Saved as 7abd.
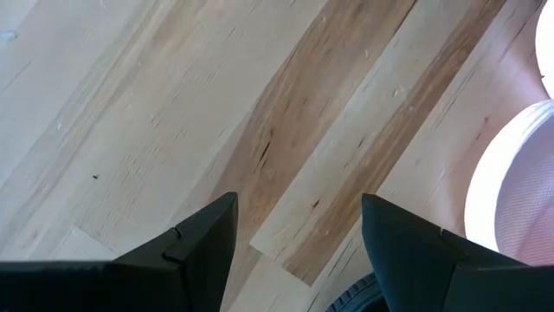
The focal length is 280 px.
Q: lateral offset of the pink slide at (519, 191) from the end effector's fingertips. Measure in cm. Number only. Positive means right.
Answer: +13.6
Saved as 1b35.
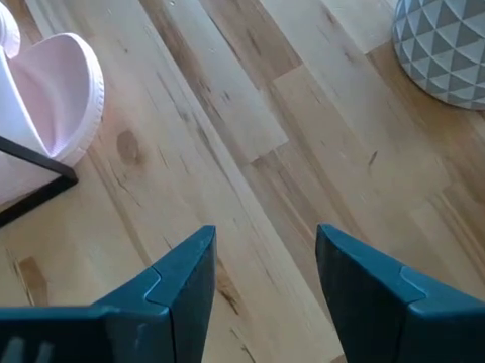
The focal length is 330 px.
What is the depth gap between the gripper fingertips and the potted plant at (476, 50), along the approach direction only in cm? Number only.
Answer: 10.9
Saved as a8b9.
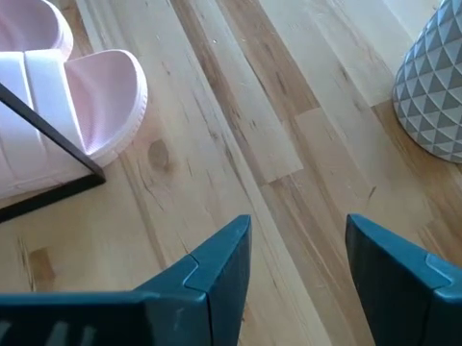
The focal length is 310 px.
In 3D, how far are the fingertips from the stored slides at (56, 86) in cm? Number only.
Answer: 21.4
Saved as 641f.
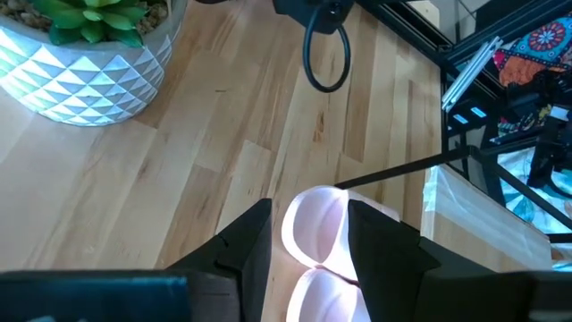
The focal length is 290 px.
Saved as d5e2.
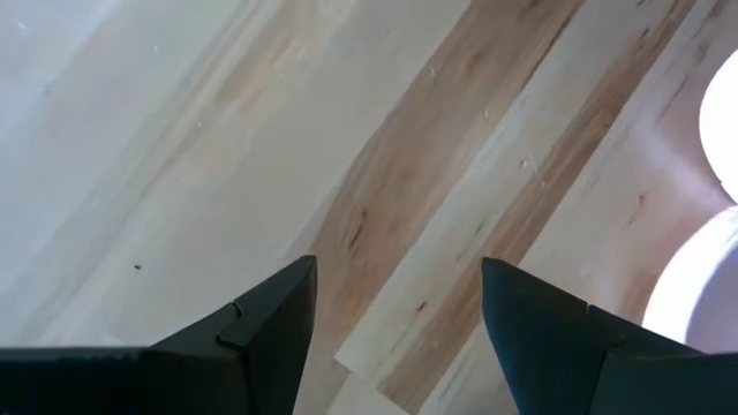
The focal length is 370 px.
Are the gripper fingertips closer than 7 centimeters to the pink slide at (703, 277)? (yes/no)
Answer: No
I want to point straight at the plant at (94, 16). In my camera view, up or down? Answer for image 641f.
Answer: up
